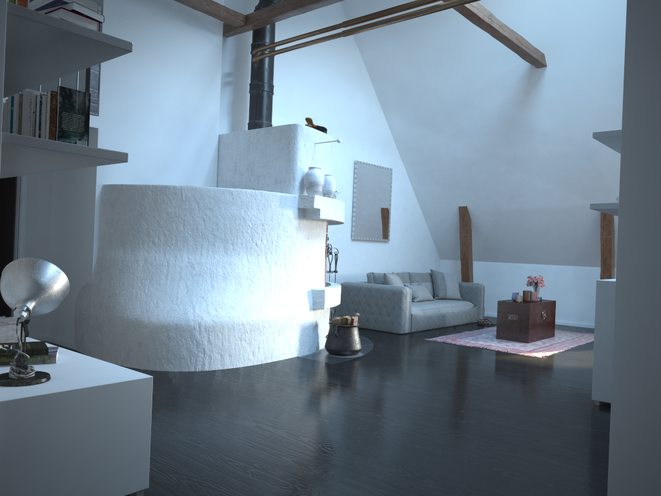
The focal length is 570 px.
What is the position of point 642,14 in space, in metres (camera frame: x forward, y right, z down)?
(2.22, 1.21, -0.90)

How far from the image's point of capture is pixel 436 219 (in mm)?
10045

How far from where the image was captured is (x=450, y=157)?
9.02 meters

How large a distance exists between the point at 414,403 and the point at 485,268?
6.43m

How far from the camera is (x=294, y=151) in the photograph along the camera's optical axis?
572 cm

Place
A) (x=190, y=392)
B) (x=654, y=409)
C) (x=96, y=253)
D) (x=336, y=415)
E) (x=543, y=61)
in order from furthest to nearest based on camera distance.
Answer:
(x=543, y=61), (x=96, y=253), (x=190, y=392), (x=336, y=415), (x=654, y=409)

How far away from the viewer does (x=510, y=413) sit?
3913 mm

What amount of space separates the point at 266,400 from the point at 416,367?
71.8 inches

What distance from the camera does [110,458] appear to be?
7.46 feet

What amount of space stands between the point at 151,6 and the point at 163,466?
470 centimetres

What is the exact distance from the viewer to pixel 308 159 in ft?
19.2

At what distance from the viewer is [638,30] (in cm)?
224

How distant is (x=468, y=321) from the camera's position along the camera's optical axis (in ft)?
28.9

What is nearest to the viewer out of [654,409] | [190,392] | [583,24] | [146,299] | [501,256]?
[654,409]

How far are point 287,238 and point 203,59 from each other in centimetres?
228

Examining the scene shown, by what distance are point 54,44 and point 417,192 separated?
8.05m

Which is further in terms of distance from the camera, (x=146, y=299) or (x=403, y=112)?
(x=403, y=112)

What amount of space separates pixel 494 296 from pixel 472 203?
5.76ft

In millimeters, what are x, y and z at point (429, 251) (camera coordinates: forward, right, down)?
(10354, 1792, 64)

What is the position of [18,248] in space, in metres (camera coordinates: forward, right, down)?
(5.71, -3.11, 0.00)

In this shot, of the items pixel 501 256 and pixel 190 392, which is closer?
pixel 190 392

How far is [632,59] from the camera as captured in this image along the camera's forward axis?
7.45 feet
